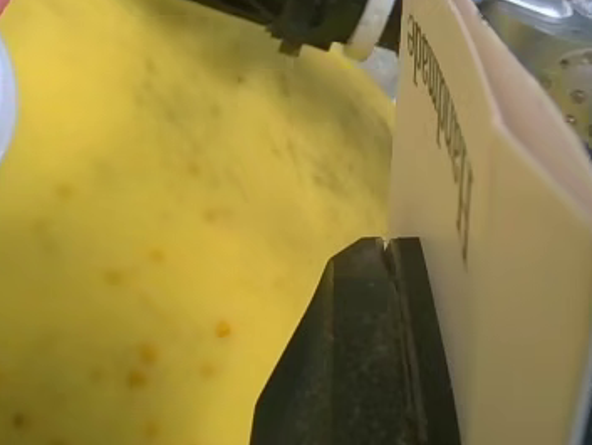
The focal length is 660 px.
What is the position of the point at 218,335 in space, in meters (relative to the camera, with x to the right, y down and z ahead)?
(-0.023, 0.034, 0.207)

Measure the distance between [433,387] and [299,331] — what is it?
0.017m

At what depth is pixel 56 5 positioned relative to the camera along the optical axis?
24.4cm

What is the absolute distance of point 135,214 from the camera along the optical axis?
213 mm

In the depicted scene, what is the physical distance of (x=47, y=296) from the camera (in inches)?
6.83

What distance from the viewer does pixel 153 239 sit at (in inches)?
8.35

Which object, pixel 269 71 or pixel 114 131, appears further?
pixel 269 71

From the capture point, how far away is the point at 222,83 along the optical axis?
0.293m

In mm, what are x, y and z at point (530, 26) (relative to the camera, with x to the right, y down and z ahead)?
(100, -83, 274)

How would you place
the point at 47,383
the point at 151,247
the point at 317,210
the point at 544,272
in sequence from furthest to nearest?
the point at 317,210
the point at 151,247
the point at 47,383
the point at 544,272

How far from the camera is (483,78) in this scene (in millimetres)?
61

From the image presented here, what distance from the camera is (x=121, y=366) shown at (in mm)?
176

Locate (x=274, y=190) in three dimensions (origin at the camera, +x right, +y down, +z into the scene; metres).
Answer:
(-0.008, -0.013, 0.275)

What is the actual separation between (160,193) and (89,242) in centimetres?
3.9

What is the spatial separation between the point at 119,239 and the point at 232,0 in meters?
0.130

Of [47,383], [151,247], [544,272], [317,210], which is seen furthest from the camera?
[317,210]

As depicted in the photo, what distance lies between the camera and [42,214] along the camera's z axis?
0.188 metres

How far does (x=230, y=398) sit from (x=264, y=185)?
0.101 metres

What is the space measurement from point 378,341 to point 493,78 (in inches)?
1.10

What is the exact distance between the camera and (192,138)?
25.6cm

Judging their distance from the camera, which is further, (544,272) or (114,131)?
(114,131)

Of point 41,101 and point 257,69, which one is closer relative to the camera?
point 41,101

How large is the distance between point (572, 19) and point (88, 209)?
219 millimetres
